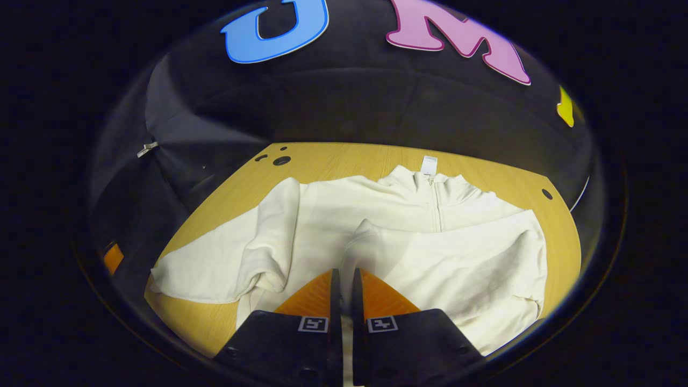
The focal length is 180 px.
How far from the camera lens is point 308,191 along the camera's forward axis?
0.356 meters

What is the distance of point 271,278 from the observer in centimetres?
17.8

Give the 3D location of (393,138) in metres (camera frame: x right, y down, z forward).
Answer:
(0.147, -0.202, 0.477)

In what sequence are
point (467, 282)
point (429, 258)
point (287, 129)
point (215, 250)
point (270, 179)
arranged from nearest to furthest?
point (467, 282) < point (429, 258) < point (215, 250) < point (270, 179) < point (287, 129)

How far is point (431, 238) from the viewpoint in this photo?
0.738ft

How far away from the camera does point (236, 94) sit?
375 mm

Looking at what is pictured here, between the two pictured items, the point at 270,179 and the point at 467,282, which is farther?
the point at 270,179

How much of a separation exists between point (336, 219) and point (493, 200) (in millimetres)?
332

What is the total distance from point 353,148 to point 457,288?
1.604 feet

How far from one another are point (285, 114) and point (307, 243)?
436mm

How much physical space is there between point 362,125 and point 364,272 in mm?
445

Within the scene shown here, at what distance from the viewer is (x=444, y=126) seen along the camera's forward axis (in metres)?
0.376

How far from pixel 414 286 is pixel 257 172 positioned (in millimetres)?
498

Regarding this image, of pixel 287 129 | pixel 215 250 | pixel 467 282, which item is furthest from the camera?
pixel 287 129

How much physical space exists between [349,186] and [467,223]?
0.243 m

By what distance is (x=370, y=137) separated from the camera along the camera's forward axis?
0.492 metres

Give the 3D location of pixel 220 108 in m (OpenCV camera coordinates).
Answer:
(-0.442, -0.362, 0.415)

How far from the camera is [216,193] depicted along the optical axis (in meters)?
0.403

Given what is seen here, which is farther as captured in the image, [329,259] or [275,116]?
[275,116]

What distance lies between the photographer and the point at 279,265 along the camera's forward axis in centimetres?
19.5

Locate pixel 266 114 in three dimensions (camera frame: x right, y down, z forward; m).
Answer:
(-0.251, -0.304, 0.454)

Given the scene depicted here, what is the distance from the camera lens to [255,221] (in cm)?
29.9

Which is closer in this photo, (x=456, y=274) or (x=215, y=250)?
(x=456, y=274)
